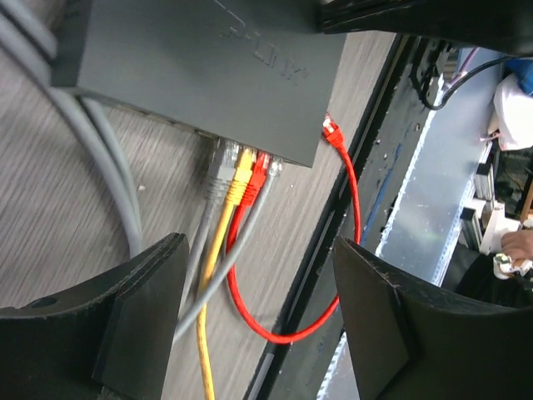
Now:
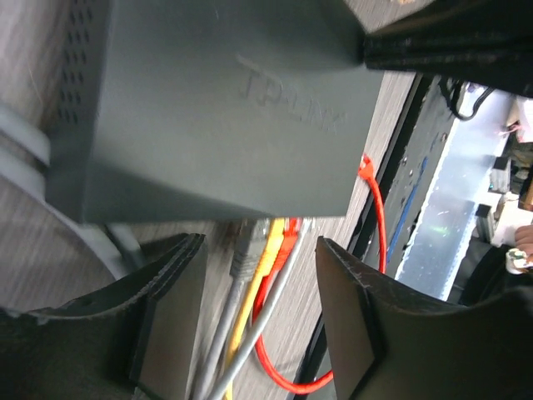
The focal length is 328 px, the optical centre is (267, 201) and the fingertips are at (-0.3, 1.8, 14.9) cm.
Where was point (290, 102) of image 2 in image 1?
[252, 43]
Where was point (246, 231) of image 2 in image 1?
[217, 158]
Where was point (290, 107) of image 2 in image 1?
[252, 47]
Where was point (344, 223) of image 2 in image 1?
[317, 188]
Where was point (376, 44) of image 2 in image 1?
[328, 10]
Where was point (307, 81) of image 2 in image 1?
[269, 31]
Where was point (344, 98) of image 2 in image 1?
[303, 55]
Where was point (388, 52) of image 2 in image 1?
[338, 15]
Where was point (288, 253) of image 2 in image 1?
[258, 191]
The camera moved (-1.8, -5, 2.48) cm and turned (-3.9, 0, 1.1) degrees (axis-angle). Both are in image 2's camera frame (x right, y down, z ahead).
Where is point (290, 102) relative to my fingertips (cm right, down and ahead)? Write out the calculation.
Match in image 1: (252, 43)
Lens distortion: small
With the camera's turn undone = (252, 43) rotated by (3.9, 0, -1.1) degrees = (248, 15)
Parallax in y = 15 − 102 = -87 px
Pixels from centre = 15 − 201 = -186 px
Depth = (focal length × move down − pixels from centre × move ahead) ÷ parallax = (328 × (-5) − (-186) × 2.48) ÷ (-87) = (-1640 − (-461.28)) ÷ (-87) = -1178.72 ÷ (-87) = 13.5 cm
Right of the camera = (x − centre x) × depth ÷ focal length = (290 − 267) × 13.5 ÷ 328 = 0.9 cm
Down from the camera = (y − centre y) × depth ÷ focal length = (102 − 201) × 13.5 ÷ 328 = -4.1 cm
From the fingertips = (right, down, depth) − fingertips = (0.9, -4.1, 13.5) − (-0.3, 1.8, 14.9) = (1.2, -5.9, -1.4) cm
Would closing now pinch that exact spot? no
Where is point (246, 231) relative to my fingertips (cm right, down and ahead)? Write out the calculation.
Match in image 1: (217, 158)
Lens distortion: small
With the camera's turn undone = (217, 158) rotated by (3.9, 0, -1.1) degrees = (215, 136)
Parallax in y = 136 − 231 = -95 px
Pixels from centre = 136 − 201 = -65 px
Depth = (focal length × move down − pixels from centre × move ahead) ÷ parallax = (328 × (-5) − (-65) × 2.48) ÷ (-95) = (-1640 − (-161.2)) ÷ (-95) = -1478.8 ÷ (-95) = 15.6 cm
Right of the camera = (x − centre x) × depth ÷ focal length = (246 − 267) × 15.6 ÷ 328 = -1.0 cm
Down from the camera = (y − centre y) × depth ÷ focal length = (231 − 201) × 15.6 ÷ 328 = 1.4 cm
From the fingertips = (right, down, depth) − fingertips = (-1.0, 1.4, 15.6) − (-0.3, 1.8, 14.9) = (-0.7, -0.4, 0.7) cm
Would closing now pinch that exact spot? maybe
